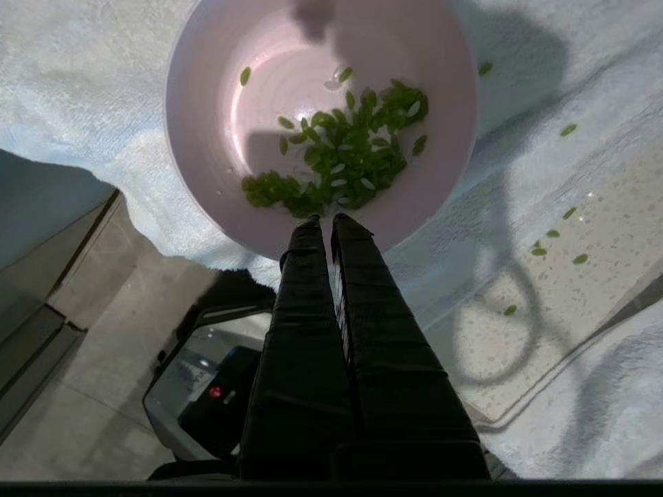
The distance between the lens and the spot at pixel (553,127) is 8.7 in.
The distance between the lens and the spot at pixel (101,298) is 44.8 in.
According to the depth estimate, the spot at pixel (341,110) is 8.2 in from the camera.
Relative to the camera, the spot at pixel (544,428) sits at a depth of 11.2 in.
